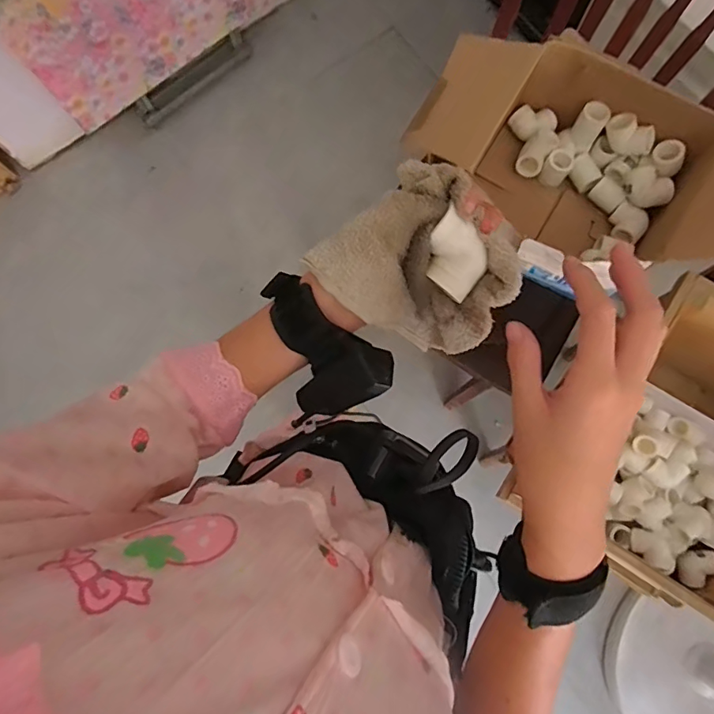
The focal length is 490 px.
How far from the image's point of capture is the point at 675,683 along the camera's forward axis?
46.40 inches

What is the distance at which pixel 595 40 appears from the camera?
2.460ft

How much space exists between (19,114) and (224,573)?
149.5 cm

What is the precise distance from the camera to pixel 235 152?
150.0 cm

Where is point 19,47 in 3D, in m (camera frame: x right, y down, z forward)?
(-0.728, -0.666, 1.048)

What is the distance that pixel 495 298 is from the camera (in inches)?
12.16

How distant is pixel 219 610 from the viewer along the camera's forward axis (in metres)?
0.190

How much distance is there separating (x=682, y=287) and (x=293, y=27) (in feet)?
4.220

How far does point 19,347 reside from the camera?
5.326ft

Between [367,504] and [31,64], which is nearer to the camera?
[367,504]

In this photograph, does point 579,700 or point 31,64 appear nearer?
point 31,64

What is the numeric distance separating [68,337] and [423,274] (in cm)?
169.1

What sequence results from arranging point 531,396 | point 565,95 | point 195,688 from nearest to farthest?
point 195,688
point 531,396
point 565,95

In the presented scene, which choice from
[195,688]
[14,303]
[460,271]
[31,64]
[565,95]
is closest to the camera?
[195,688]

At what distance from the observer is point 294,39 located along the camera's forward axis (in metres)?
1.406

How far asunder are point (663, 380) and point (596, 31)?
0.628 metres

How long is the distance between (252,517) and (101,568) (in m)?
0.082

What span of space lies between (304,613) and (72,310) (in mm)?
1720

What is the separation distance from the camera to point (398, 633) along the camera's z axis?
0.240 meters

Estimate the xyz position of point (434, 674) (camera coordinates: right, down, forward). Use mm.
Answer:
(40, 162, 247)

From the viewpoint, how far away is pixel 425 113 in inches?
23.32

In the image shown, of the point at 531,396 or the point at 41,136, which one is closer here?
the point at 531,396

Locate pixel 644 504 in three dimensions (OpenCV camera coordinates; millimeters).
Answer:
(409, 210, 693)
